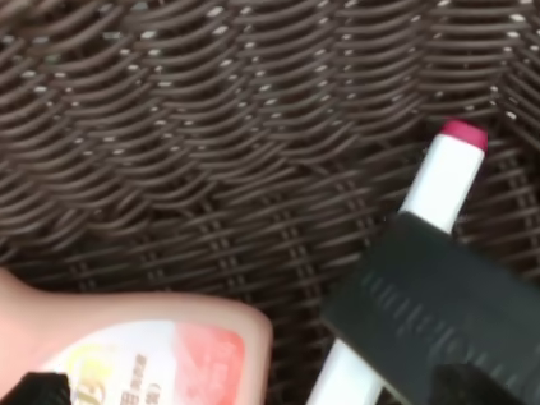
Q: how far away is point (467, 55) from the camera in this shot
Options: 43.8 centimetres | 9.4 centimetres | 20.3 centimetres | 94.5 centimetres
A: 20.3 centimetres
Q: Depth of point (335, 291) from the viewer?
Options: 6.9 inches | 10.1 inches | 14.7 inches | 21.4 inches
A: 6.9 inches
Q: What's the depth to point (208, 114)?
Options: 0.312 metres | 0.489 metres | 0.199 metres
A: 0.199 metres
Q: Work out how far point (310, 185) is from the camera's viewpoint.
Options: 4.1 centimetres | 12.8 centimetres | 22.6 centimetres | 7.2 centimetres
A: 22.6 centimetres
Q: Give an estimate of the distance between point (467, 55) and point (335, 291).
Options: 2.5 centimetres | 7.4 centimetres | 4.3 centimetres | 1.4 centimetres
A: 7.4 centimetres
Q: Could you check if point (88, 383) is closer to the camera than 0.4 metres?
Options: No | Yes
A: Yes
